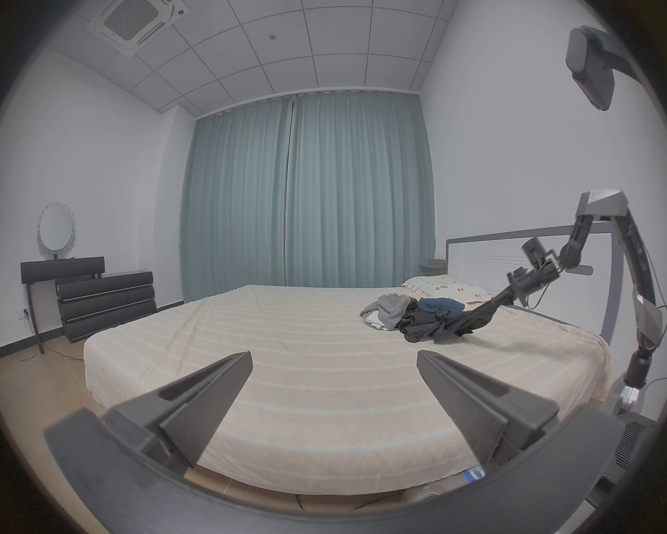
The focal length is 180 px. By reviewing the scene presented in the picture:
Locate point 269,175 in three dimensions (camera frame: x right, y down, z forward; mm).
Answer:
(-743, -1074, 1928)

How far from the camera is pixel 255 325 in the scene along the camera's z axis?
28.47 inches

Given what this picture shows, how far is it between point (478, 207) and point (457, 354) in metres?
1.197

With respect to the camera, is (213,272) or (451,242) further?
(213,272)

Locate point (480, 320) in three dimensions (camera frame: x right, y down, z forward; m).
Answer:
(0.484, 0.176, 0.473)

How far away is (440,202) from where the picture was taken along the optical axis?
169.5cm

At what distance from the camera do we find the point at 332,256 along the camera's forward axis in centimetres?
193.5

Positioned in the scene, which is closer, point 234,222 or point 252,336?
point 252,336

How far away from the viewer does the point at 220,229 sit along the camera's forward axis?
2.020 metres

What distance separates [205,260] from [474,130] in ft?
10.320

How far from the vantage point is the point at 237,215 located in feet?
6.519

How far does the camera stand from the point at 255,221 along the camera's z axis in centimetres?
197.3

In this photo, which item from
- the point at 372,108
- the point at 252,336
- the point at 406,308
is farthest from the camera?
the point at 372,108

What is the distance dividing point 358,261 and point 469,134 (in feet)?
5.220

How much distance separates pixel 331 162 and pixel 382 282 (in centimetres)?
145.1

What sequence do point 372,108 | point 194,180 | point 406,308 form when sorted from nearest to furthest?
1. point 406,308
2. point 372,108
3. point 194,180

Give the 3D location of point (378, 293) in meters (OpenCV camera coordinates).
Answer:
(0.361, 0.215, 1.379)

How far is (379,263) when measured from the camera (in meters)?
1.912

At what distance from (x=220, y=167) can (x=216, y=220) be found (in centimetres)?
72.8

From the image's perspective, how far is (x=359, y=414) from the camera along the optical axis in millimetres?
293

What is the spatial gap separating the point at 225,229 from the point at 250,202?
1.508ft

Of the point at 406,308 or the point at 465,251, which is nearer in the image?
the point at 406,308

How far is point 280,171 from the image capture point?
191.6 cm
